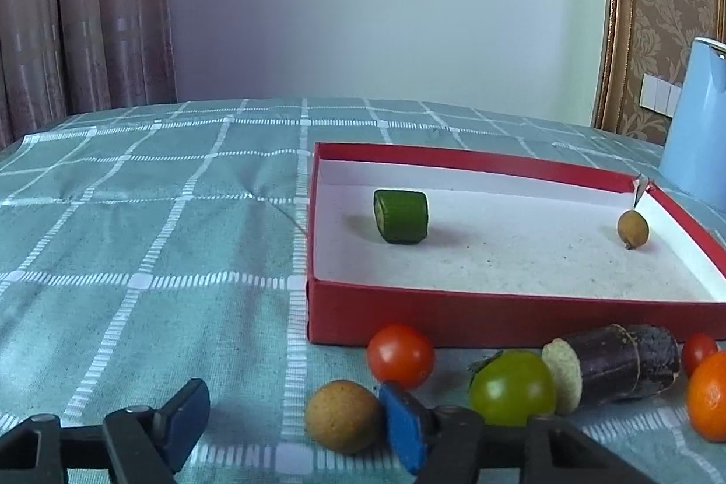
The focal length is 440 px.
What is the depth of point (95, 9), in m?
0.802
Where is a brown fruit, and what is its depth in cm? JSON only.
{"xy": [343, 423], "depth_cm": 14.0}
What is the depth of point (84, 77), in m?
0.851
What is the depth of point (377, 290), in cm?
17.2
